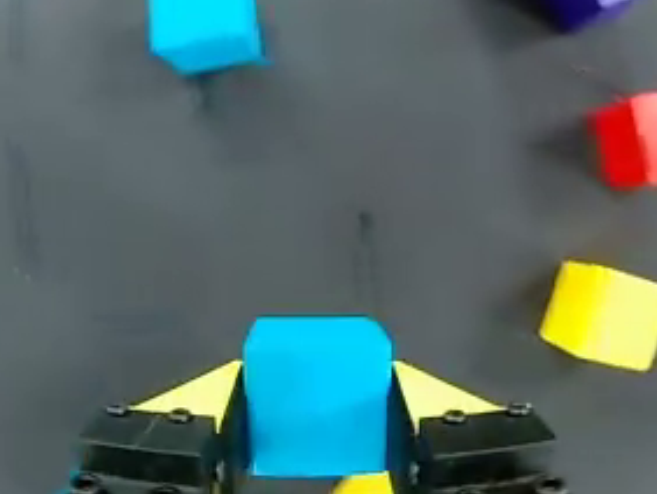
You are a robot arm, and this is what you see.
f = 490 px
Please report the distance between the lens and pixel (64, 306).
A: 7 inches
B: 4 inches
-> A
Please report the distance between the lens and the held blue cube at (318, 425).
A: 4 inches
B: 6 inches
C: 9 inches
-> A
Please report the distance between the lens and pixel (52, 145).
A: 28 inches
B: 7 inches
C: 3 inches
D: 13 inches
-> B
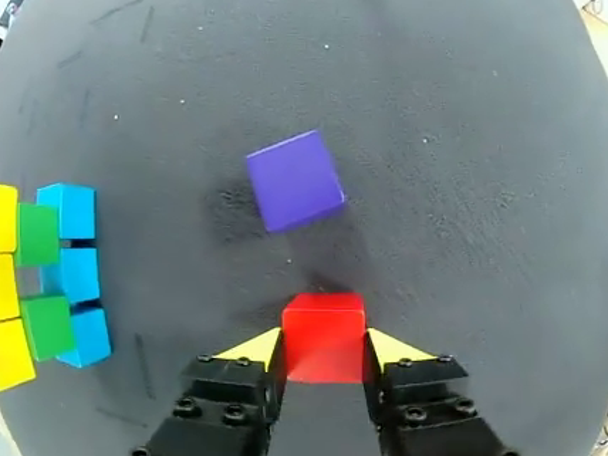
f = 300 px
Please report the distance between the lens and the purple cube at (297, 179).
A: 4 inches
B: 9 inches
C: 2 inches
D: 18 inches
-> A
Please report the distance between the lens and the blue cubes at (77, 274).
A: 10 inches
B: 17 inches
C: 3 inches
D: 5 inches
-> D
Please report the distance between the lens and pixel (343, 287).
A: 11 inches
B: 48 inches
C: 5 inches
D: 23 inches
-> C
